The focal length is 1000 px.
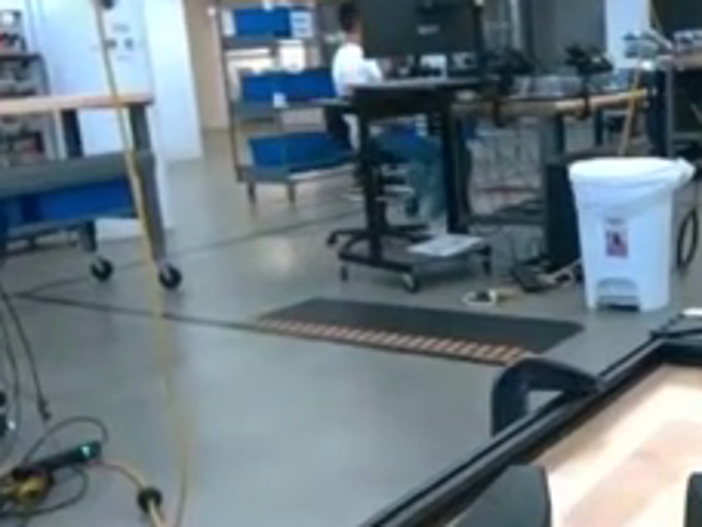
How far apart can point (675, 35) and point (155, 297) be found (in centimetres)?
318.3

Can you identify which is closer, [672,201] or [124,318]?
[672,201]

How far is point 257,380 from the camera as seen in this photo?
366.8cm

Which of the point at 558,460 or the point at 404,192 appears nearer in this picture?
the point at 558,460

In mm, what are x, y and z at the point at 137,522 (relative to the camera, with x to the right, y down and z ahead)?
(-533, 659, 2619)

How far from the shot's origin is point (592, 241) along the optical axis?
397.8 cm

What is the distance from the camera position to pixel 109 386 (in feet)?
12.289

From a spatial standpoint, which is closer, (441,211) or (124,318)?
(124,318)

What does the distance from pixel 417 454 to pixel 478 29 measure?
2.470 meters

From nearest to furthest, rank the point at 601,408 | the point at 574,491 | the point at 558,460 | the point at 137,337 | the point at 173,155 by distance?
the point at 574,491
the point at 558,460
the point at 601,408
the point at 137,337
the point at 173,155

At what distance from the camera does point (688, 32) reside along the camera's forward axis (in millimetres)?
5582

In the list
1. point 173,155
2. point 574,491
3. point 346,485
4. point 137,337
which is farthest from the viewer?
point 173,155

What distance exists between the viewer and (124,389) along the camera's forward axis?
3691 mm

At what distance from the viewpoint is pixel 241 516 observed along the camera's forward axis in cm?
258.6

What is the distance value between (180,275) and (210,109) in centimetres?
162.0

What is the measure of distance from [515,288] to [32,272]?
2.635 metres

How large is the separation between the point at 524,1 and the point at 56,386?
3463 millimetres

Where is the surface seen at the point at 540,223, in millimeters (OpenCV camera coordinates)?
(918, -194, 4772)

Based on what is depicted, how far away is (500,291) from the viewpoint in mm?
4540

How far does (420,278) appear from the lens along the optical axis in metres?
4.867

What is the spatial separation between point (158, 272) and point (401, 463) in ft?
9.040

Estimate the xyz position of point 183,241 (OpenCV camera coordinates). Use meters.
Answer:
(-0.941, -0.115, 6.073)

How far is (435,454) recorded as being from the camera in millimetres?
2824
